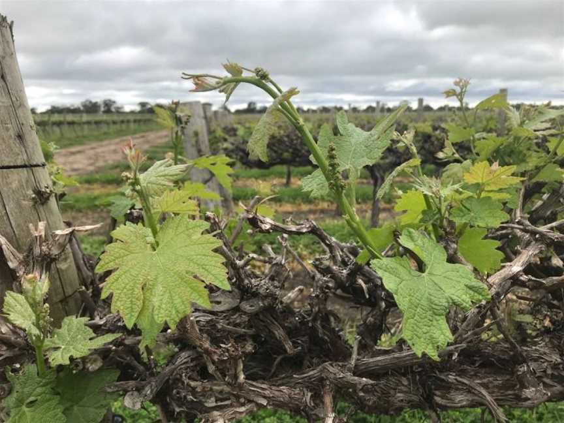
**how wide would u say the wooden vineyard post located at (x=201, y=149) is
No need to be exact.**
9 centimetres.

